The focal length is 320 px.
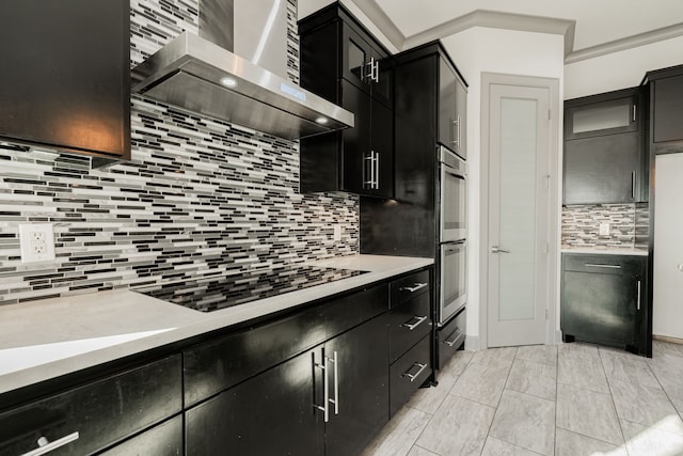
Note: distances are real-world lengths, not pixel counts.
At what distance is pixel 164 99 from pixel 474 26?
285 cm

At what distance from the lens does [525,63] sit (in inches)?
118

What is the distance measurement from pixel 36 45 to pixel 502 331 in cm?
342

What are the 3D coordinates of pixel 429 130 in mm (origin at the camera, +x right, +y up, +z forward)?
(640, 706, 2322)

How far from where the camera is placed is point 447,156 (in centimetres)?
241

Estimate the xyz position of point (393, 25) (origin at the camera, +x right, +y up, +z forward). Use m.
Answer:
(0.48, 1.90, 2.99)

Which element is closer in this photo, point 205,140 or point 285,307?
point 285,307

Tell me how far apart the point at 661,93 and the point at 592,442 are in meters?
2.86

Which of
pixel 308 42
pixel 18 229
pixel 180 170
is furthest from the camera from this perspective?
pixel 308 42

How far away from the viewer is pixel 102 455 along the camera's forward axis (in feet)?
2.17

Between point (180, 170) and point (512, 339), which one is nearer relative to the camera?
point (180, 170)

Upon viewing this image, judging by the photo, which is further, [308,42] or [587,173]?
[587,173]

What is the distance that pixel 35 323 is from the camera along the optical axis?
810mm

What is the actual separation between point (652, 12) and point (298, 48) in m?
3.18

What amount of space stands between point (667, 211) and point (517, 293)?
1.71 metres

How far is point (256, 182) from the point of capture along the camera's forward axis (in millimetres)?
1741

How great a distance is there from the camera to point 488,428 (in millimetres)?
1810

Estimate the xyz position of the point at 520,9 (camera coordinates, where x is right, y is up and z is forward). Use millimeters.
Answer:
(1558, 1907, 2785)

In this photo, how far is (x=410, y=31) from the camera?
10.3 feet

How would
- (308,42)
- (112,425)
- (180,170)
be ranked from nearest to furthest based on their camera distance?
1. (112,425)
2. (180,170)
3. (308,42)

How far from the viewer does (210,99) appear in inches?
51.8

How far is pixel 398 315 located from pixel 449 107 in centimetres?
170

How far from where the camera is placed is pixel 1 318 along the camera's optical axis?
84 cm
